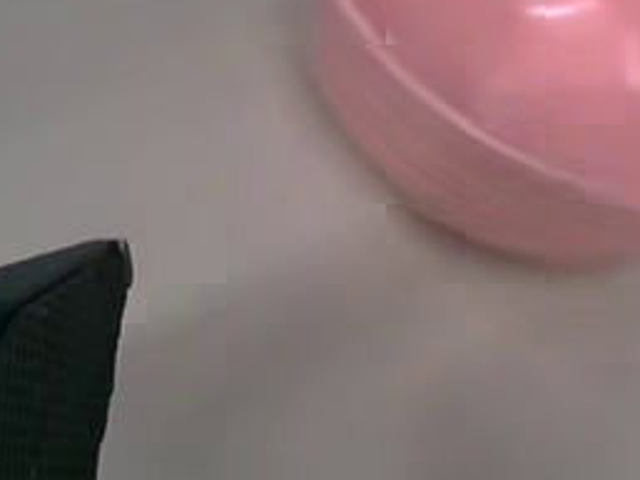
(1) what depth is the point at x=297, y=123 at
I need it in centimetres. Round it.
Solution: 25
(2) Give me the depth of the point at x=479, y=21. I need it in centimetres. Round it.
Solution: 28
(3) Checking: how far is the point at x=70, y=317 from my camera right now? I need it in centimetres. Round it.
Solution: 9
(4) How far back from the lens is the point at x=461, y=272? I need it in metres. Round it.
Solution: 0.24
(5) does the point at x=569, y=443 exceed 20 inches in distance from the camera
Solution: nope
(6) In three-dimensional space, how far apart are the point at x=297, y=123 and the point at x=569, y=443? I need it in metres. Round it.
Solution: 0.10
